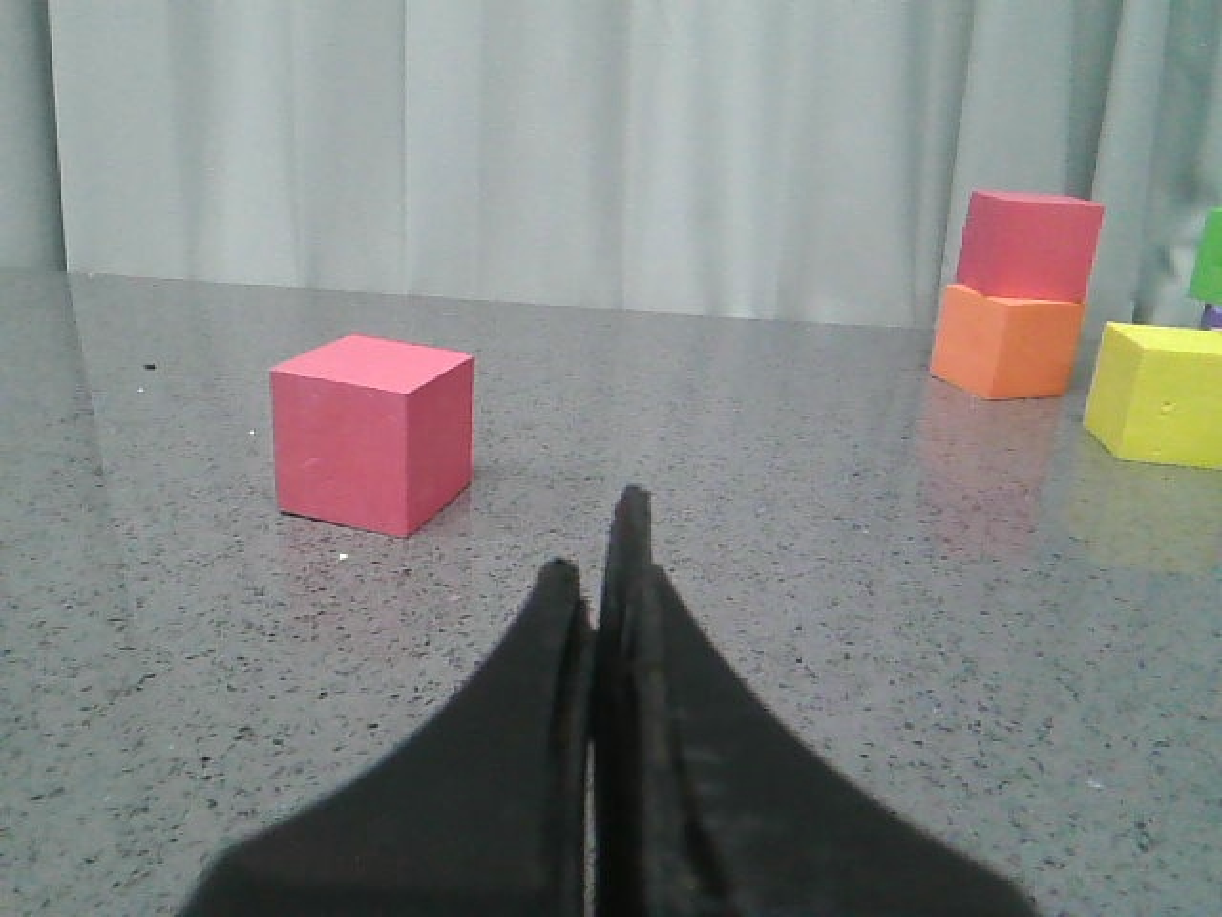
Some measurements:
The real-world width of the pink cube at (371, 411) is close to 79 mm.
